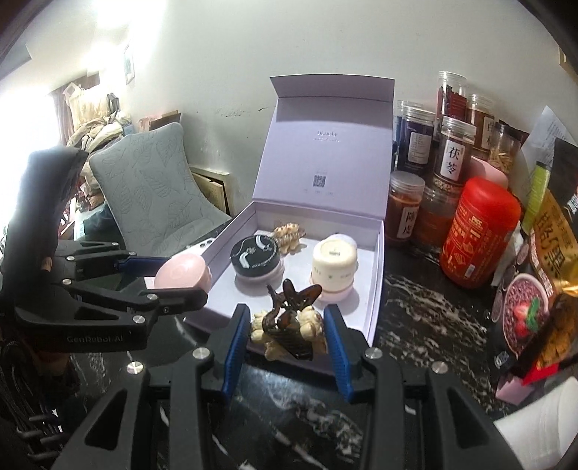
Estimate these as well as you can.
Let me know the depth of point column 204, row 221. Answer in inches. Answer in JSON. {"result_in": 36.9}
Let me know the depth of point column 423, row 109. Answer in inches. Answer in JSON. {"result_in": 13.6}
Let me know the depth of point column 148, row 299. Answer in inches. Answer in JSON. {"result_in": 4.7}
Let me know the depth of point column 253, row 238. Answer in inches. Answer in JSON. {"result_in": 12.7}
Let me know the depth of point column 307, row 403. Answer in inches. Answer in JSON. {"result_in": 7.1}
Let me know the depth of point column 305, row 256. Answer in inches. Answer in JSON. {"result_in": 13.9}
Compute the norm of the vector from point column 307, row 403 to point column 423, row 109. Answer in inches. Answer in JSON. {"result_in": 20.2}
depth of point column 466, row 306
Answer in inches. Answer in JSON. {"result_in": 9.8}
